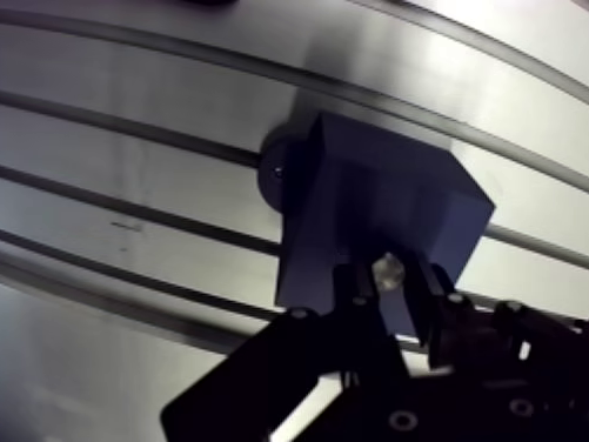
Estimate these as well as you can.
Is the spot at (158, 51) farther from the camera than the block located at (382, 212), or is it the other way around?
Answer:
the spot at (158, 51)
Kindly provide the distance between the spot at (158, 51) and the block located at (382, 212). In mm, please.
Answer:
approximately 140 mm
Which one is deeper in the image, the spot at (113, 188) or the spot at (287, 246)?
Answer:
the spot at (113, 188)
